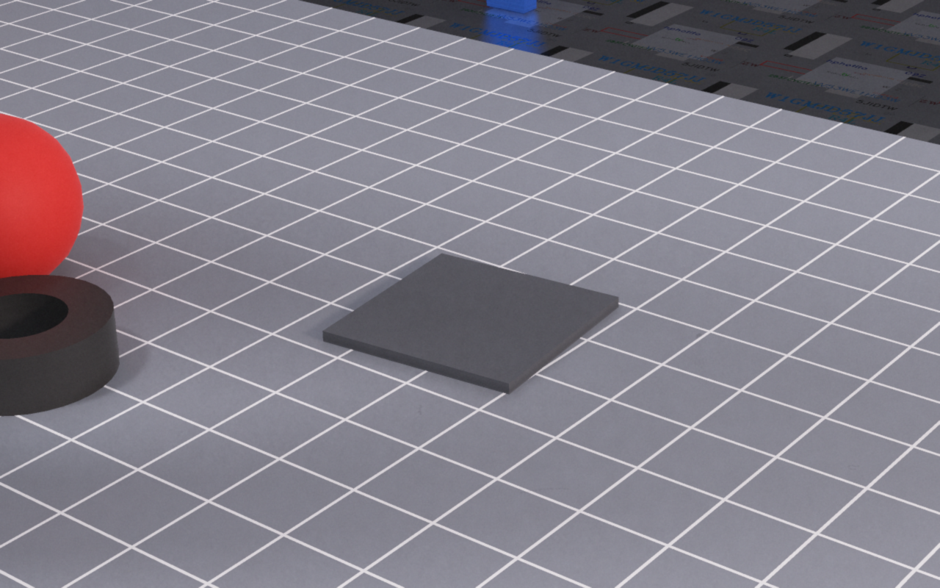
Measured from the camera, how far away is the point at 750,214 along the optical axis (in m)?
0.688

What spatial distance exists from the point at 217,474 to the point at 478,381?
8.9 centimetres

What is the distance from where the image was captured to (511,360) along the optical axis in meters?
0.578

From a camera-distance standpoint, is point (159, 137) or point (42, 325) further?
point (159, 137)

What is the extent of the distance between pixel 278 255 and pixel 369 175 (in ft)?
0.263

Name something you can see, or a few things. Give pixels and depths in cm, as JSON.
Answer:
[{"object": "tile", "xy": [472, 322], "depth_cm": 60.2}]

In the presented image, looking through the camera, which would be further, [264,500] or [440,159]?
[440,159]

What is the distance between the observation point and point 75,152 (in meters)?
0.757

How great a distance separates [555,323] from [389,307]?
0.183ft

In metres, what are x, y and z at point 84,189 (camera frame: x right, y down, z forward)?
(-0.149, -0.040, 0.720)

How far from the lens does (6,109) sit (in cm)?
80.5

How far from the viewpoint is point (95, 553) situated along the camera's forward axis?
49.1cm

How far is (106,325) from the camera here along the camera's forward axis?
572 mm

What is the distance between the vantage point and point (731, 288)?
631 mm

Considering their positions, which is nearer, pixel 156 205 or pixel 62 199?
pixel 62 199

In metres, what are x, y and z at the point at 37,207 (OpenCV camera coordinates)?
(-0.141, -0.028, 0.609)

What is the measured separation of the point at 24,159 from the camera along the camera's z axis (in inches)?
23.99

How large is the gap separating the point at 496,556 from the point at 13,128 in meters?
0.239
